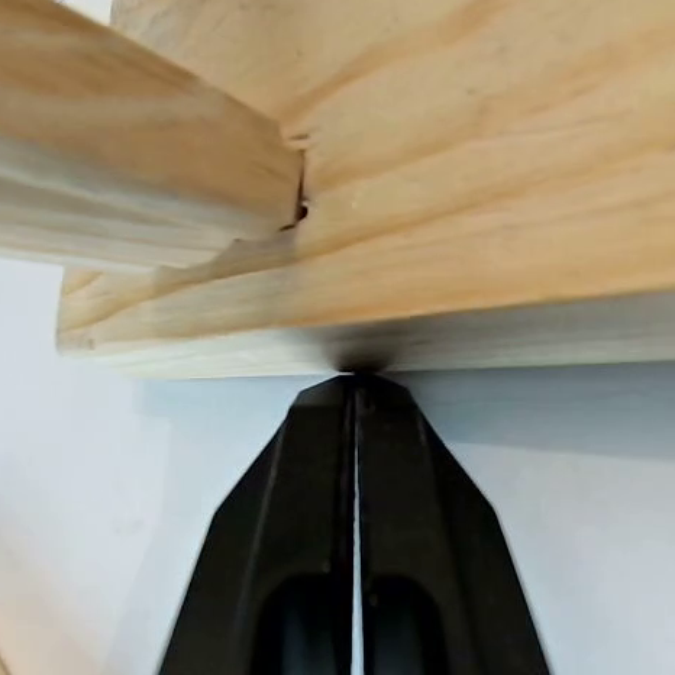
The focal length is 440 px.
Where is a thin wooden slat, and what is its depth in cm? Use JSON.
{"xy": [39, 138], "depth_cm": 4.7}
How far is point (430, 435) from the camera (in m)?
0.070
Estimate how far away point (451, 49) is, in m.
0.060
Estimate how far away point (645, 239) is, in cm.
4.9
